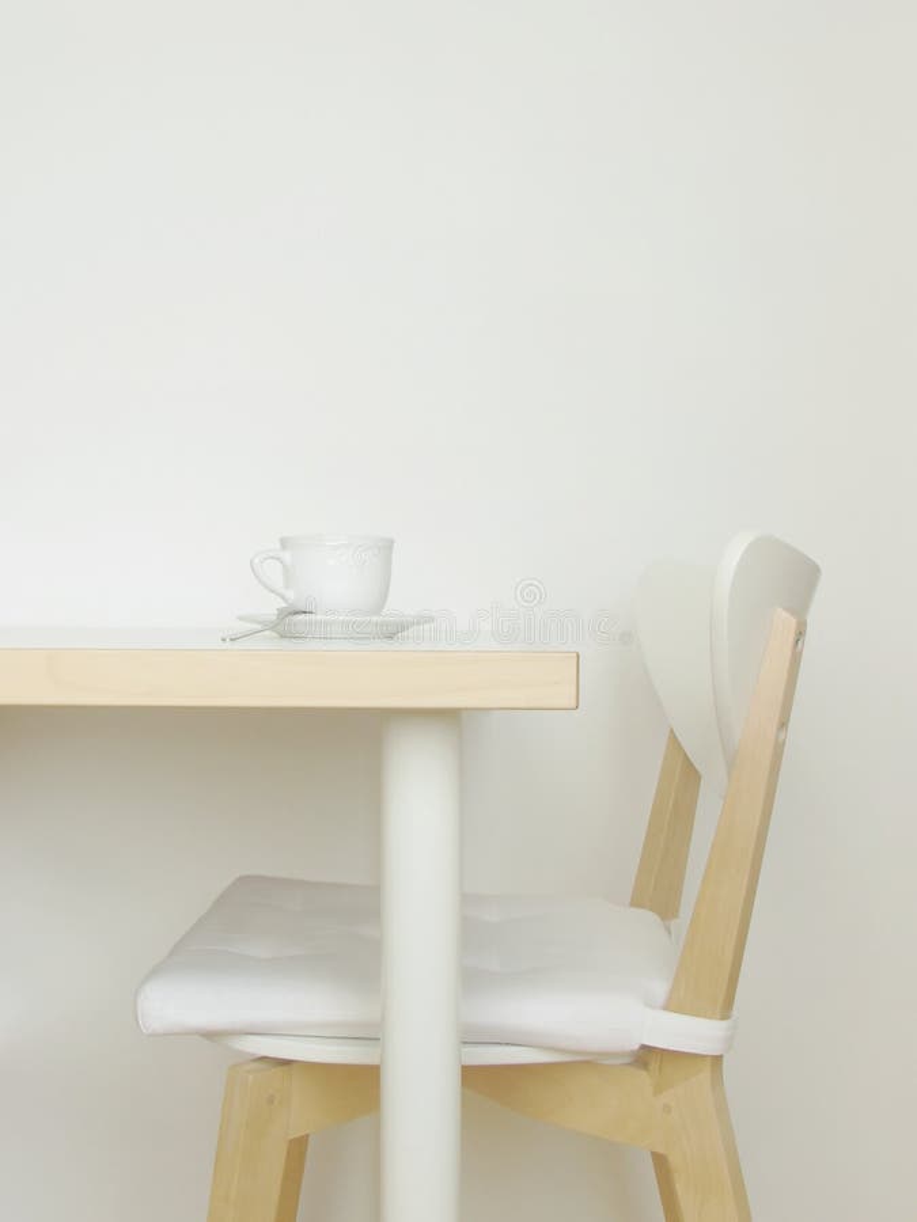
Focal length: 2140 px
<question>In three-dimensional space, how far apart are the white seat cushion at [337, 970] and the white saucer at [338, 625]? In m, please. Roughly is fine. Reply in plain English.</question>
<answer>Between the white seat cushion at [337, 970] and the white saucer at [338, 625], the distance is 0.3 meters.</answer>
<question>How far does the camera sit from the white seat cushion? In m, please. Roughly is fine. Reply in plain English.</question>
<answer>The scene depth at the white seat cushion is 1.6 meters.</answer>
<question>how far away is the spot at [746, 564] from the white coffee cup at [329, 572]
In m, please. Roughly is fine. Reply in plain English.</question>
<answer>A straight line from the white coffee cup at [329, 572] to the spot at [746, 564] would be 0.3 meters long.</answer>
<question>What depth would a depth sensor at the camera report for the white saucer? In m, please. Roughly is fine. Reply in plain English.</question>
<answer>The estimated depth of the white saucer from the camera is 1.6 meters.</answer>
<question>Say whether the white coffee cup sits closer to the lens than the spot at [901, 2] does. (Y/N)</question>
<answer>Y.</answer>
